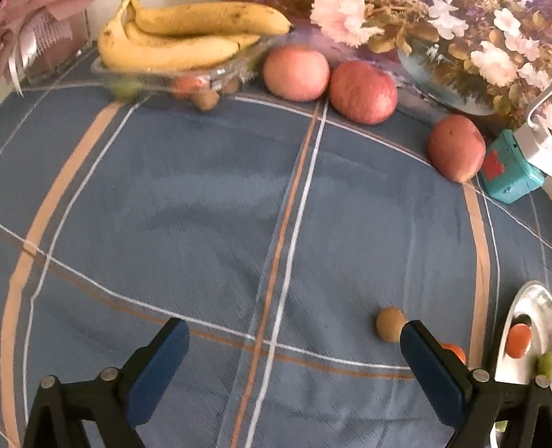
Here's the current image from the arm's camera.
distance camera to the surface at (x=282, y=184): 8.3 in
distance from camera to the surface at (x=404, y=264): 7.7 in
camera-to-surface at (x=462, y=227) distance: 8.8 in
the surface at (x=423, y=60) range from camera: 9.0 in
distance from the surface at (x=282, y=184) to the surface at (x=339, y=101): 4.9 in
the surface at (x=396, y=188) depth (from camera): 9.0 in
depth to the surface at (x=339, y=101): 9.8 in
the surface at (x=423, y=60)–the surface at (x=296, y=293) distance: 12.3 in
